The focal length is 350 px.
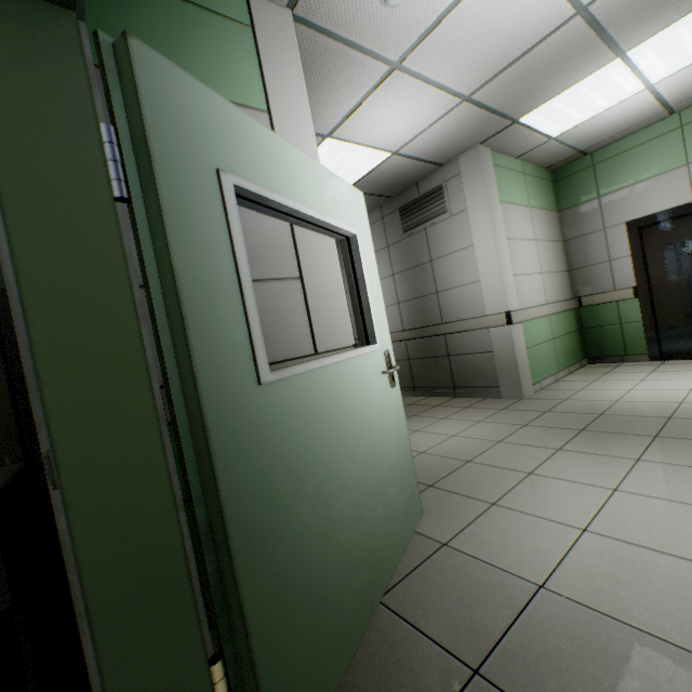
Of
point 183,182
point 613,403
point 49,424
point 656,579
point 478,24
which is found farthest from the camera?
point 613,403

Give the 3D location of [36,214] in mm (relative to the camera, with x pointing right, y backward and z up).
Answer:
(-654, -731, 278)

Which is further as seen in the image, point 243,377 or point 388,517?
point 388,517

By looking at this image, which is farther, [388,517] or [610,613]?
[388,517]

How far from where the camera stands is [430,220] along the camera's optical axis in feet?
16.8

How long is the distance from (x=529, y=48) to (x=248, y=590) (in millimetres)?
4120

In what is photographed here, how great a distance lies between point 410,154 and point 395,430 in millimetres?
3716

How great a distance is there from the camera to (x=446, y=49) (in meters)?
2.73

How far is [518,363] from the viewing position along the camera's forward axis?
4.45 m

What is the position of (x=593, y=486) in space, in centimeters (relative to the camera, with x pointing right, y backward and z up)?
(155, -216, -88)

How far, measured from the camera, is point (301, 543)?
113cm

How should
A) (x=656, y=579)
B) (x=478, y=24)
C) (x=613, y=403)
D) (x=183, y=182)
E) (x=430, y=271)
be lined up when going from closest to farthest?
(x=183, y=182), (x=656, y=579), (x=478, y=24), (x=613, y=403), (x=430, y=271)

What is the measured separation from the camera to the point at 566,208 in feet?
18.8

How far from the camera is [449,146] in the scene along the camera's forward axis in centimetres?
429

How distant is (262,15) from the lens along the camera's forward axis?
6.77 feet

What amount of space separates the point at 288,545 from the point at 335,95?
11.2ft

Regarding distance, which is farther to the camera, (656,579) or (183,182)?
(656,579)

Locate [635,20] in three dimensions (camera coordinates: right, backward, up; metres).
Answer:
(2.34, -2.80, 2.64)

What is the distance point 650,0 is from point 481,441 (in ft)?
12.3

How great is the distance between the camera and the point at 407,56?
274 cm

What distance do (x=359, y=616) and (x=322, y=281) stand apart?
167 centimetres

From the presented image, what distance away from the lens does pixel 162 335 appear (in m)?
0.89

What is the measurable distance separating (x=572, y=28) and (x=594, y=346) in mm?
4544
